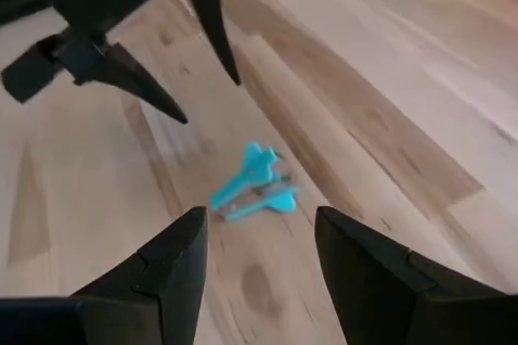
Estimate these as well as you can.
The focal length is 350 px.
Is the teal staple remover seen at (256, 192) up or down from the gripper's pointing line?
down

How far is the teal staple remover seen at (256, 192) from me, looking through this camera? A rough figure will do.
0.23 meters

